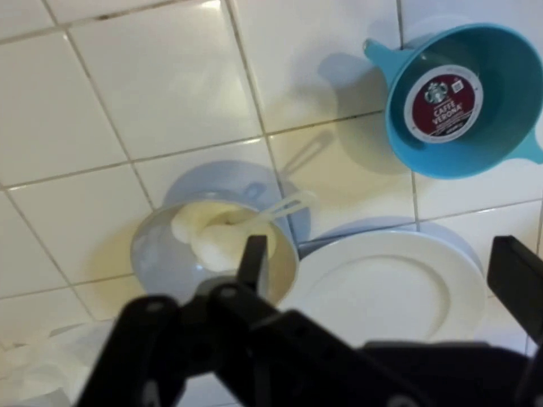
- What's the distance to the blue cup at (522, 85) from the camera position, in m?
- 0.249 metres
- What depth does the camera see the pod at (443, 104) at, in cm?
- 26.0 centimetres
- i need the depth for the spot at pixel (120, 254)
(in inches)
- 15.6 inches
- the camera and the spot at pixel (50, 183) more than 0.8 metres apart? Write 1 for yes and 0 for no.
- 0
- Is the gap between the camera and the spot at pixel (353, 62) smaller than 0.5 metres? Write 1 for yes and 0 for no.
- 1
